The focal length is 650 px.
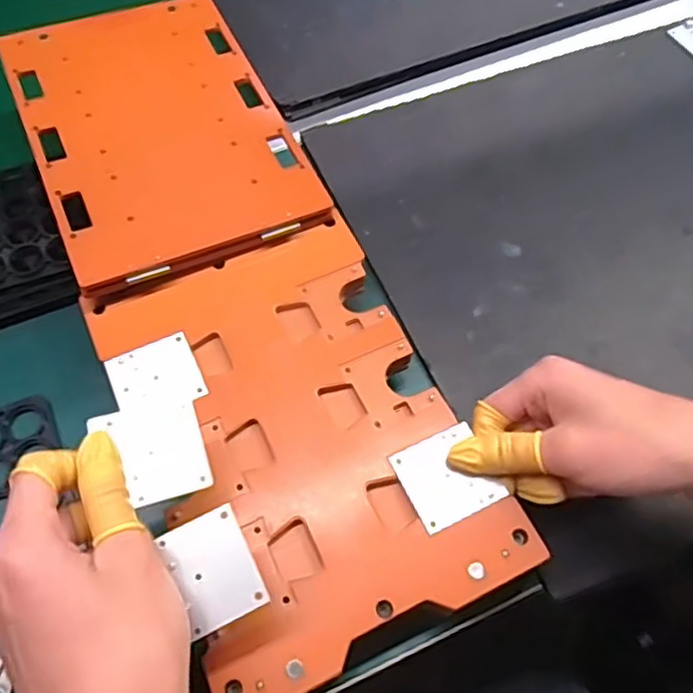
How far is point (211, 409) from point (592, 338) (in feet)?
0.80

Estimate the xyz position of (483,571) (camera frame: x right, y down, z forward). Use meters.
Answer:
(0.067, 0.109, 0.321)

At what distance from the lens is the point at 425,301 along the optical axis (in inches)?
16.83

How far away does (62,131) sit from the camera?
420 mm

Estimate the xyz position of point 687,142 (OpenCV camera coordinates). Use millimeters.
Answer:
(259, -155, 493)

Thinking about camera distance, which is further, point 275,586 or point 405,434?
point 405,434

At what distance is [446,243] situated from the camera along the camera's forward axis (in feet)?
1.48

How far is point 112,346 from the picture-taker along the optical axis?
1.236 feet

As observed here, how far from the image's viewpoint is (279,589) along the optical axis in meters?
0.32

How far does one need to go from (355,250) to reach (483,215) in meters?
0.11

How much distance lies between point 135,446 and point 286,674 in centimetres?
12.3

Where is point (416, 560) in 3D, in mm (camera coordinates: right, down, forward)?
(34, 104, 324)

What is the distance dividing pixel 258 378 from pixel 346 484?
79mm

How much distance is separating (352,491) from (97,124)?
0.953ft

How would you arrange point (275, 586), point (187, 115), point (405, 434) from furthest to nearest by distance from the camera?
1. point (187, 115)
2. point (405, 434)
3. point (275, 586)

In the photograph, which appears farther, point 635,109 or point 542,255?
point 635,109

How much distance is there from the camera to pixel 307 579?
32.0 cm

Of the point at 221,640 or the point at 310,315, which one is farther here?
the point at 310,315

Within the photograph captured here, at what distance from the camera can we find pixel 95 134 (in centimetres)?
42.1

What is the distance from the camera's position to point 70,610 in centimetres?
23.4

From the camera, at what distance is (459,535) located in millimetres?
330

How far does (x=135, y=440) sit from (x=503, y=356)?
0.748ft

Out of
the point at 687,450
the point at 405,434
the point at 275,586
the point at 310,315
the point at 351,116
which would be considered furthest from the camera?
the point at 351,116
